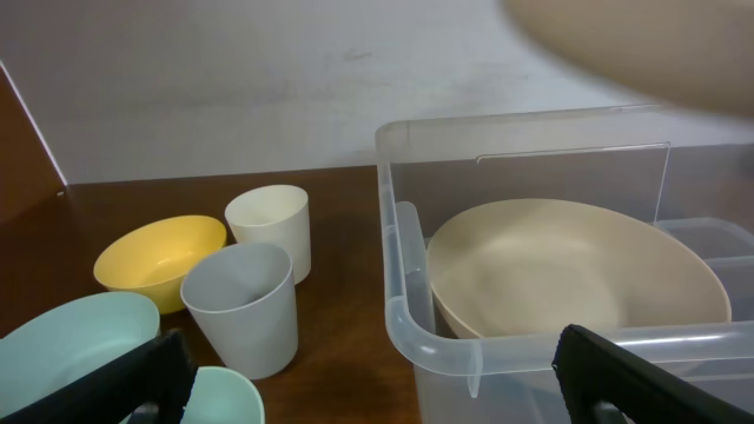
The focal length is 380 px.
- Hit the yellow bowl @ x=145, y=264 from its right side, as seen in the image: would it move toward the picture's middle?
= no
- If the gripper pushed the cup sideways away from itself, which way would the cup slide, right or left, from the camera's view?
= left
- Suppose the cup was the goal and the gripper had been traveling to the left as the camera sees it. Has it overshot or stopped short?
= stopped short
